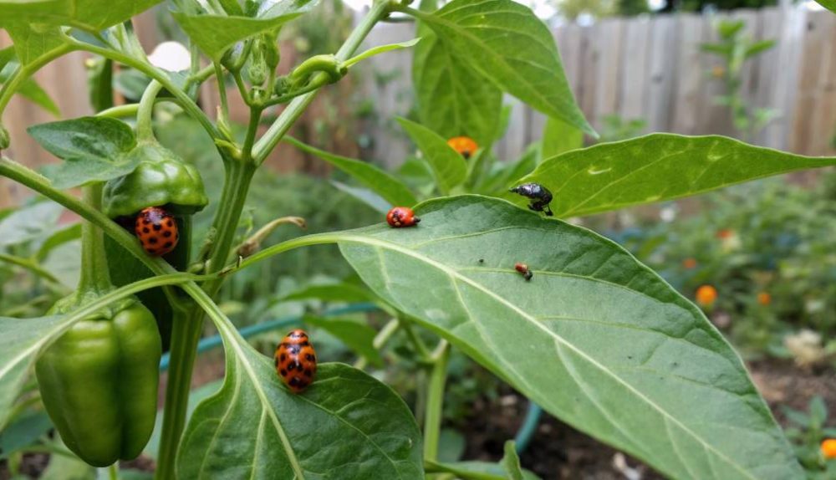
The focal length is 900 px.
How far does the unripe green pepper fruit @ [104, 384] lie from the point of view of this shot in centimeters?
20.6 cm

How far does the green leaf @ [364, 174] lie from the point of view of this shot in centimeters?
27.0 cm

How far does the large green leaf @ [453, 92] lie from the point of view of this shot in centimeters?
30.5 cm

How far does the surface at [485, 289] lie from the point of view of this shot in centimeters?
19.2 cm

How far does the green stem @ [154, 75] lie from the point of view of this shot in centimeters?
20.7 cm

How far does the surface at [338, 389] lie from the point of view of this shot in centimeters?
20.9 cm

Give me the depth of the surface at [121, 377]. Use centimeters.
20.9 cm

